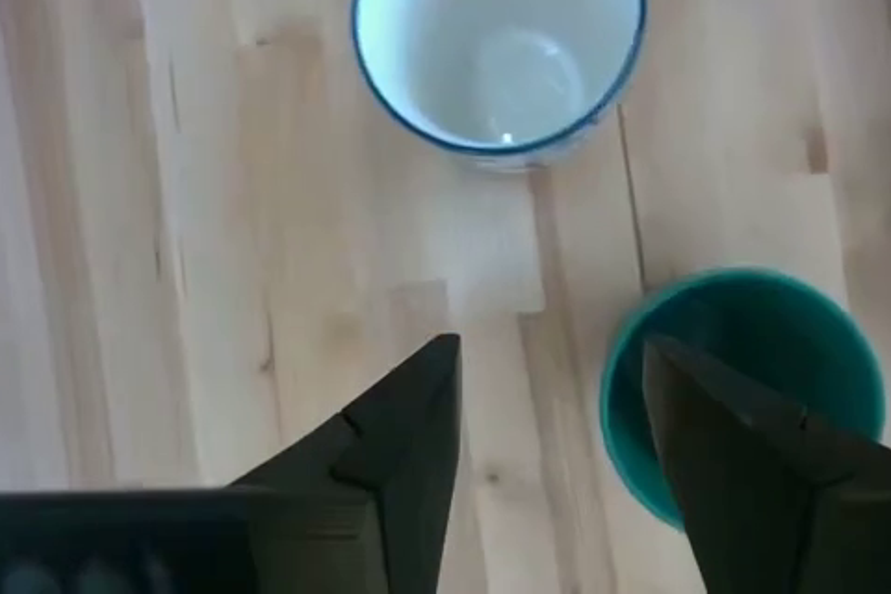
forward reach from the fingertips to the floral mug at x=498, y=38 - 19.7 centimetres
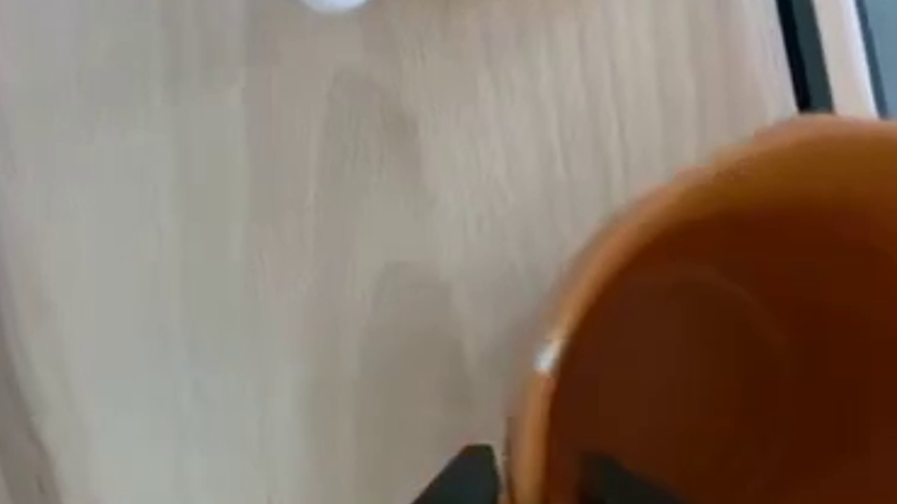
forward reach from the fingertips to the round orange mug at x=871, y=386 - 4.1 centimetres
